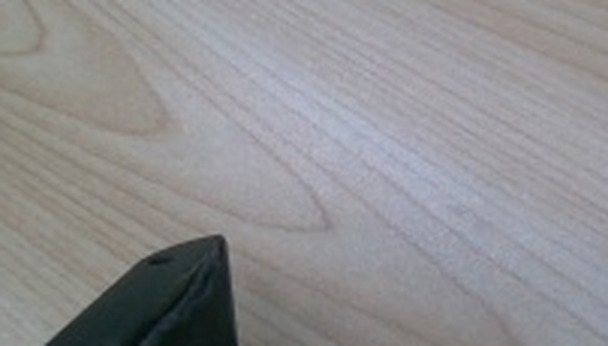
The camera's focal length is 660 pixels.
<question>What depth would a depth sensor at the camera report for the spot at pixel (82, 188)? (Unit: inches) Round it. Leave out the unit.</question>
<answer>6</answer>
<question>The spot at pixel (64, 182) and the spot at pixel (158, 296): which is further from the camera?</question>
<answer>spot at pixel (64, 182)</answer>
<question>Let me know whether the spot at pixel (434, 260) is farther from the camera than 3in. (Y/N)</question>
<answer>Y</answer>
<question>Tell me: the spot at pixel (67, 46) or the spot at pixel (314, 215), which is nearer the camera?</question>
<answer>spot at pixel (314, 215)</answer>
